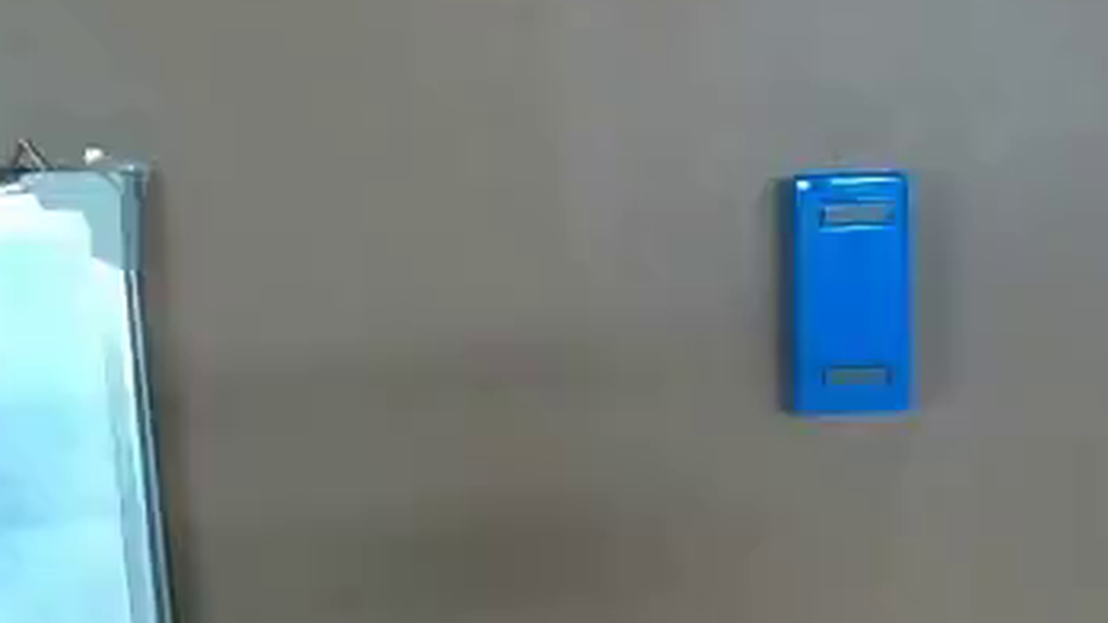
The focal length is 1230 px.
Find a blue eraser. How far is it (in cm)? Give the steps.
Pixel: (839, 214)
Opposite edges: (844, 172), (849, 410)
Apparent size = √((849 - 844)² + (410 - 172)²) = 238 px
True size ≈ 10.6 cm
Distance from the camera = focal length · true size / apparent size = 1230 · 10.6 / 238 = 54.8 cm
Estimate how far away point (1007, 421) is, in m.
0.586
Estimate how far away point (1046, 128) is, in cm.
56.9
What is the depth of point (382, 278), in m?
0.587
